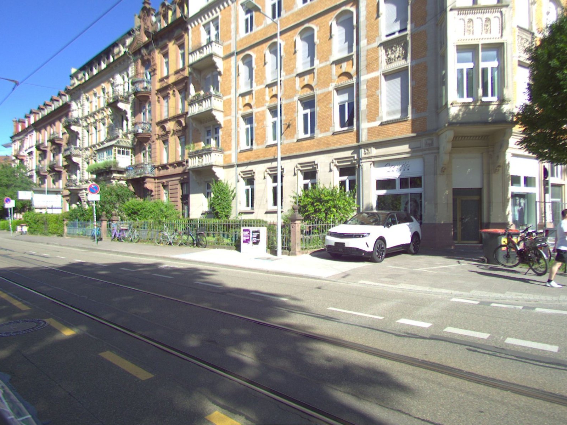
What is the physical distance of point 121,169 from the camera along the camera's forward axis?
32.1 meters

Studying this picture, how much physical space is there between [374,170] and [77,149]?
3815cm

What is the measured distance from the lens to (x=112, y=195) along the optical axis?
1055 inches

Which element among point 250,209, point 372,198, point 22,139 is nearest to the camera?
point 372,198

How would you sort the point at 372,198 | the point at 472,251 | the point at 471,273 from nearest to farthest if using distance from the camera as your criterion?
1. the point at 471,273
2. the point at 472,251
3. the point at 372,198

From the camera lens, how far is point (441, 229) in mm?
15419

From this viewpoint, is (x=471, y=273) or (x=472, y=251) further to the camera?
(x=472, y=251)

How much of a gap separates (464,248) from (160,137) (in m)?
25.2

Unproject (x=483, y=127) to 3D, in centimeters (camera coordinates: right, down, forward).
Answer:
(851, -351, 1522)

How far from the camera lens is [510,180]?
15.5 metres

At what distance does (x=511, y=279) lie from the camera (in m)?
8.17

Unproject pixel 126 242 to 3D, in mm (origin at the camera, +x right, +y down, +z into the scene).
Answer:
(-9439, 1721, 21067)

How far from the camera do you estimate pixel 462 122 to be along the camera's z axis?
14.4 metres

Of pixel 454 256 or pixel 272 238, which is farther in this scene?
pixel 272 238

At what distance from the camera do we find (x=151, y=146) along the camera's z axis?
3106 centimetres

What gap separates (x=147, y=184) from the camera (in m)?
30.4

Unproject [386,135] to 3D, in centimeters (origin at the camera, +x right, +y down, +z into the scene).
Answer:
(486, -354, 1682)

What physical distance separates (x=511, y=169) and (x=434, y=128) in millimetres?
4000

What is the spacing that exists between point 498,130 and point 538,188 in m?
4.23

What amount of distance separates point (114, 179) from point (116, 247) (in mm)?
16242

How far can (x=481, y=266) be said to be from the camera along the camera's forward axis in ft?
32.3

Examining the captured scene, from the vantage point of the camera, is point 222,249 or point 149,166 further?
point 149,166

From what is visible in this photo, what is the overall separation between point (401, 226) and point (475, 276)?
4.23 meters
